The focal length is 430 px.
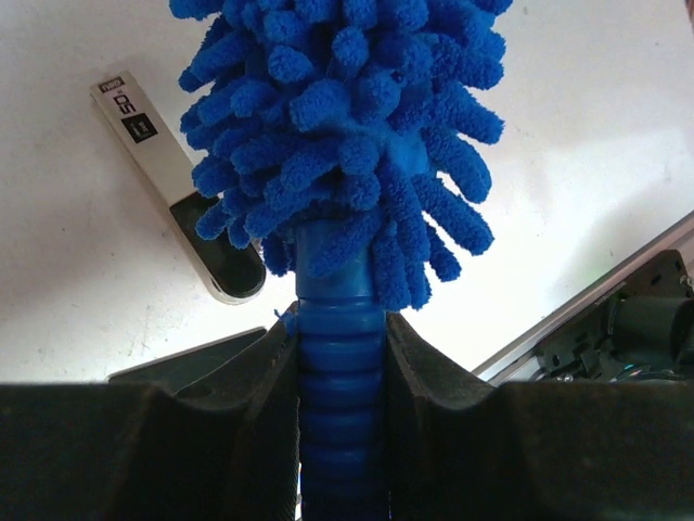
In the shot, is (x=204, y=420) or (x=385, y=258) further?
(x=385, y=258)

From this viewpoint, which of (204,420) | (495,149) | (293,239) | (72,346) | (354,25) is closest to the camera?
(204,420)

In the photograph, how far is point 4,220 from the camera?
0.243 m

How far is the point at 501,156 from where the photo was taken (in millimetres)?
363

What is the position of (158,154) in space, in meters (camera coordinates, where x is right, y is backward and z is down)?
(-0.103, -0.231, -0.057)

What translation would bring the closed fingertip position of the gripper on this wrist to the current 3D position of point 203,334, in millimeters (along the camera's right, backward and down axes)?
(-93, -131, 31)

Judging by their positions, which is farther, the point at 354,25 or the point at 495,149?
the point at 495,149

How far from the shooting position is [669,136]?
435 mm

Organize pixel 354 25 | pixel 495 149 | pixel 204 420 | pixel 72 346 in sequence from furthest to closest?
pixel 495 149 > pixel 72 346 > pixel 354 25 > pixel 204 420

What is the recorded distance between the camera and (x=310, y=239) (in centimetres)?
11.2

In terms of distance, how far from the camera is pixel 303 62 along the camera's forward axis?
0.097m

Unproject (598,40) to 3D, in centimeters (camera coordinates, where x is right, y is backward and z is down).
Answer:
(23.9, -40.1, -20.9)

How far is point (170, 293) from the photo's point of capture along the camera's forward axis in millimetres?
274

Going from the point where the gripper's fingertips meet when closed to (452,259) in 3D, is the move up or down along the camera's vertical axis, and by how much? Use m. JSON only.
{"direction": "up", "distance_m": 0.018}

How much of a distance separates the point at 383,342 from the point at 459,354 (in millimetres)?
254

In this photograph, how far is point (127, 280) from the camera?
26.5 centimetres

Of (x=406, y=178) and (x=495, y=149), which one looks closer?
(x=406, y=178)

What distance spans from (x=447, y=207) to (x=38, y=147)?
256mm

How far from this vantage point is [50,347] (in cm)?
25.1

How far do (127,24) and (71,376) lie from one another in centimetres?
22.0

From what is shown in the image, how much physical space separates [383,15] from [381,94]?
19 millimetres

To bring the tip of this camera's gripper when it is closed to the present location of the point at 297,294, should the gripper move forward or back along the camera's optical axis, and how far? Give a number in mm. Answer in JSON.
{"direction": "back", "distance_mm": 31}

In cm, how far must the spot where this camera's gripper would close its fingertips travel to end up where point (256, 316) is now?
15.7

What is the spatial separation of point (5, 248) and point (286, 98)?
23.2 cm

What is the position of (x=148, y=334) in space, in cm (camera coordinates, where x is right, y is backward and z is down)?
(-12.7, -27.0, 4.8)

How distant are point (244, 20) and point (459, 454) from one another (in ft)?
0.347

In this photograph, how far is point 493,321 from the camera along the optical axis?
36.1 centimetres
